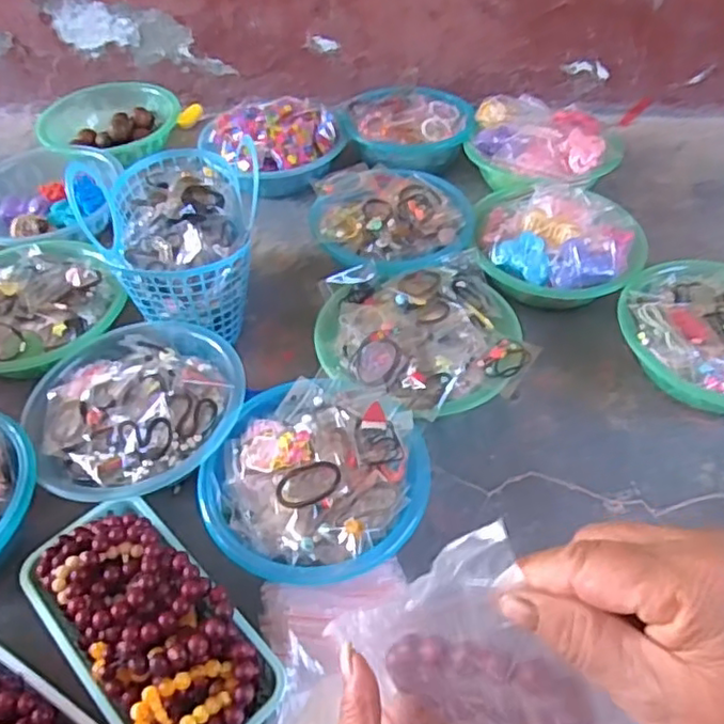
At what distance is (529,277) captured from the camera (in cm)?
86.0

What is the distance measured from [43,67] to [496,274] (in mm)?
948

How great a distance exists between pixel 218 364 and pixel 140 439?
128mm

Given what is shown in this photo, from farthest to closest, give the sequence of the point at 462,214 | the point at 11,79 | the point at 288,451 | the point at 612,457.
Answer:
the point at 11,79, the point at 462,214, the point at 612,457, the point at 288,451

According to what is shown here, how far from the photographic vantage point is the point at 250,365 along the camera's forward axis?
0.863 m

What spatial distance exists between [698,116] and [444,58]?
477mm

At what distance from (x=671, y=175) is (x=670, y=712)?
3.650ft

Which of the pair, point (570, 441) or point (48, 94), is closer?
point (570, 441)

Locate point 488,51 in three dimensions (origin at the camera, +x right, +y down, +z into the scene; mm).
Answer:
(223, -547, 1179)

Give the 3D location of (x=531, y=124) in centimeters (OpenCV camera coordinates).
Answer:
(26.1, -36.7, 103.3)

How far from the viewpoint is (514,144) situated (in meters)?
1.016

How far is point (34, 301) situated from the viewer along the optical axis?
830 mm

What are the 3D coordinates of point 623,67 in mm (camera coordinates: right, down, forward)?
(467, -526, 1196)

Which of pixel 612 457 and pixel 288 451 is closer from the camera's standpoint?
pixel 288 451

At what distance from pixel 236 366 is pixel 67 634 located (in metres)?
0.309

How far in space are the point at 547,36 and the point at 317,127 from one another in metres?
0.450

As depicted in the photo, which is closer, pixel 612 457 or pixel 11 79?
pixel 612 457

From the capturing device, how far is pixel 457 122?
1.113 metres

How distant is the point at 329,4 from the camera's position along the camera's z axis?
1.123 metres

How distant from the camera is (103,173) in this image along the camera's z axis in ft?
3.414

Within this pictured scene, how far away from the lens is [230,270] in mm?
761

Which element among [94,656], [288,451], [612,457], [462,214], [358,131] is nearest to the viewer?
[94,656]

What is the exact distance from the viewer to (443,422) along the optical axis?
29.63 inches
